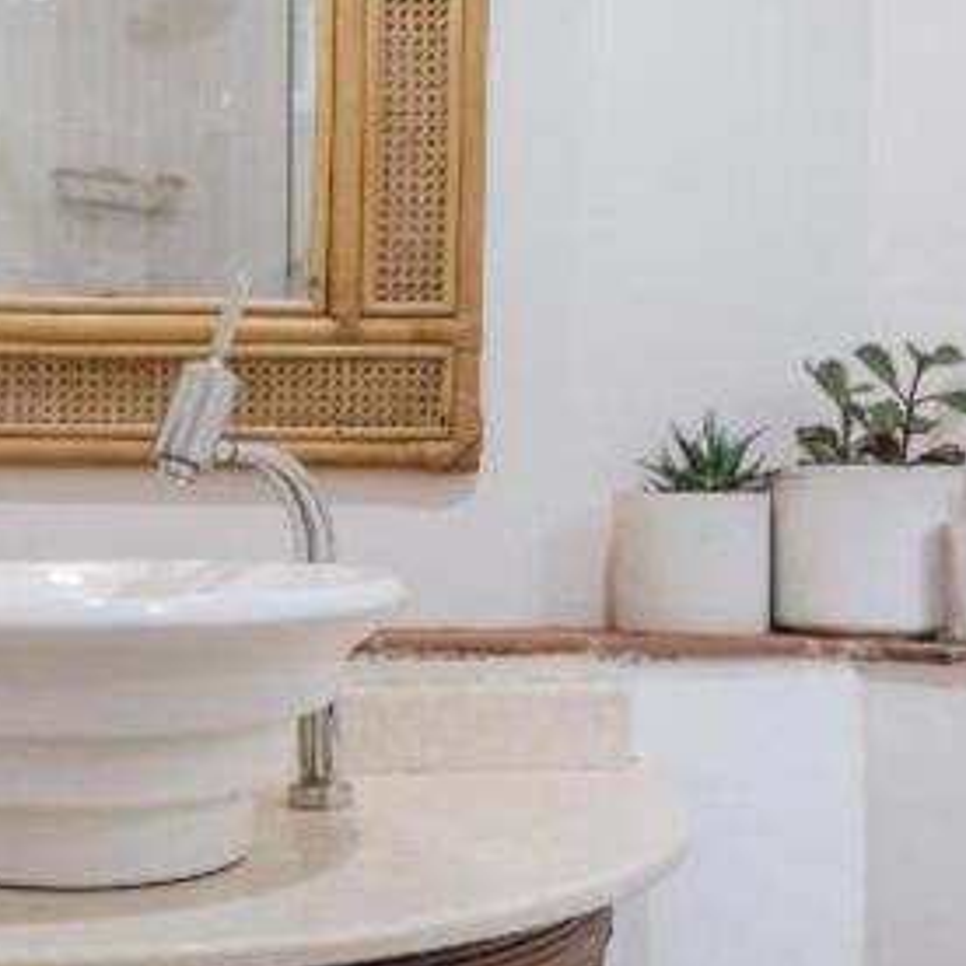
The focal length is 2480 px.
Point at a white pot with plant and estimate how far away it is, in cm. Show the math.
Position in the image: (873, 498)
Edge pixels: (841, 631), (915, 344)
Apparent size = √((915 - 841)² + (631 - 344)²) = 296 px
Physical size ≈ 24.9 cm
Distance = focal length × physical size / apparent size = 2480 × 24.9 / 296 = 208.6 cm
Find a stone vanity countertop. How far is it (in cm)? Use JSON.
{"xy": [47, 939], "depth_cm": 156.6}
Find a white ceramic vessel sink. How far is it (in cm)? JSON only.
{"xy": [85, 701], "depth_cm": 158.5}
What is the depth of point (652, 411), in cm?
219.5
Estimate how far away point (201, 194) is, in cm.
213.4
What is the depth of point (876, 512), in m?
2.074
